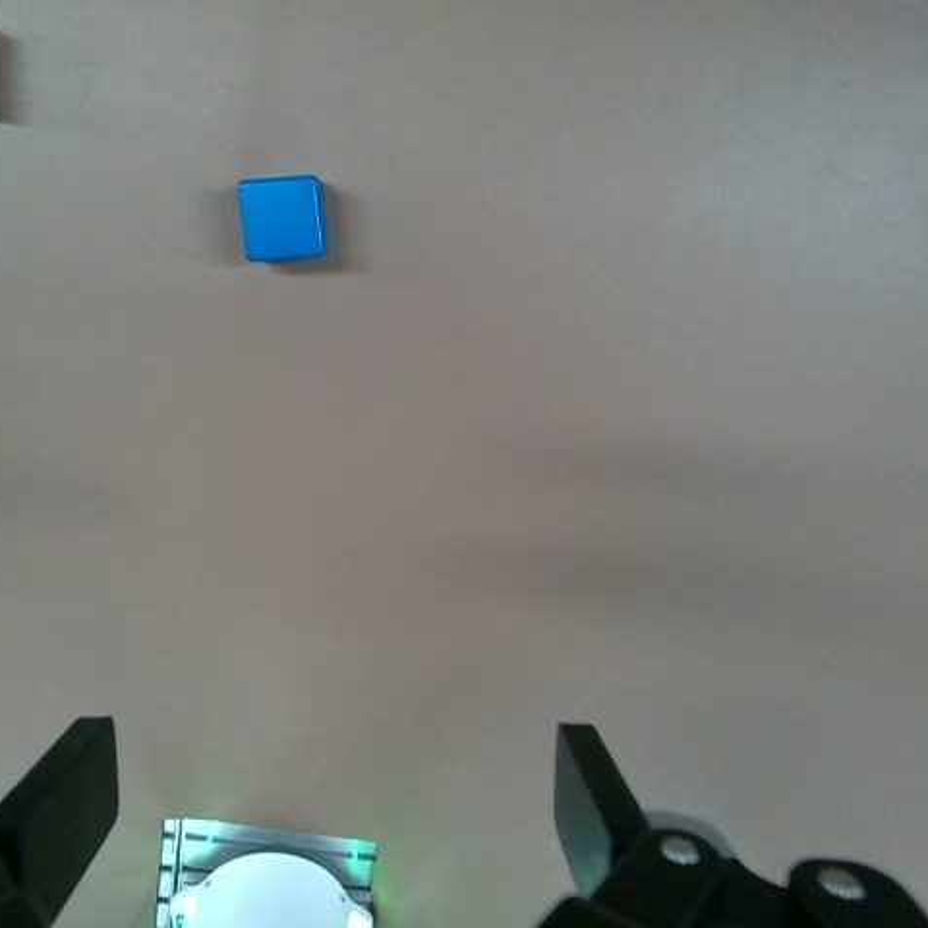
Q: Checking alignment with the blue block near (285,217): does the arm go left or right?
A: left
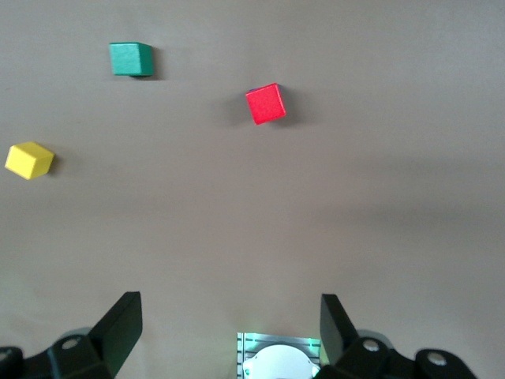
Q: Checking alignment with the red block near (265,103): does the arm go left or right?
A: right
